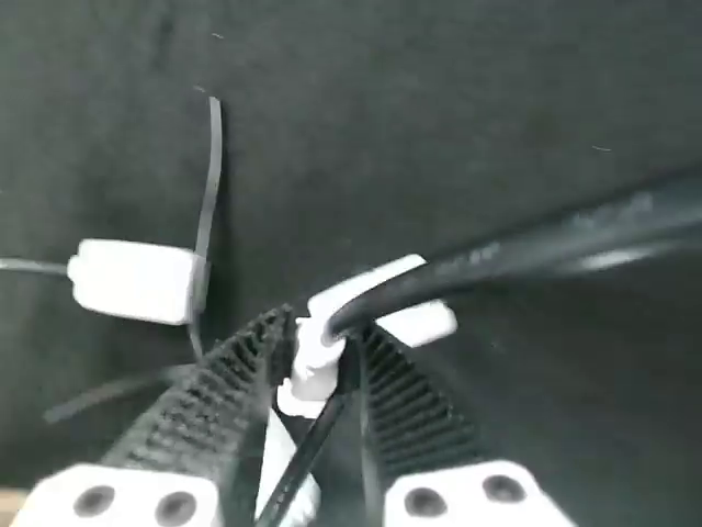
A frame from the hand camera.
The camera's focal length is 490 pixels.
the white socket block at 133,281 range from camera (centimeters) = 20.7
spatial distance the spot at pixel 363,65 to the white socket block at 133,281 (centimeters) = 13.3
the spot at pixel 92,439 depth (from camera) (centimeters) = 22.5
